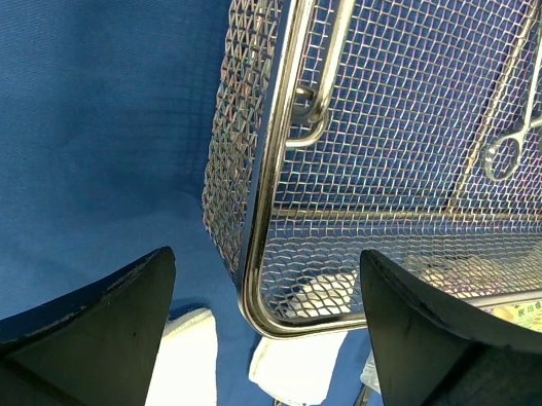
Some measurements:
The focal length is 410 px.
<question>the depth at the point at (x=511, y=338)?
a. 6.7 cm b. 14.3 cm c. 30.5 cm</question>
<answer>a</answer>
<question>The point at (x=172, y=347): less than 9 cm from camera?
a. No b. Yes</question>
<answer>a</answer>
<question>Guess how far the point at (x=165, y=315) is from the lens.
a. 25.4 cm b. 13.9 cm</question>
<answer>b</answer>
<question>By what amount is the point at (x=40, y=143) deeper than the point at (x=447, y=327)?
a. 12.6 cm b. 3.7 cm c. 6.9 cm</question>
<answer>c</answer>
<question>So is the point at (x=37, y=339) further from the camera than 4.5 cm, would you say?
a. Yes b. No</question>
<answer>a</answer>
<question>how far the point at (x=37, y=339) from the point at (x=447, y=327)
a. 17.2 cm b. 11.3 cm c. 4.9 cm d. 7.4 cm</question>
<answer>d</answer>
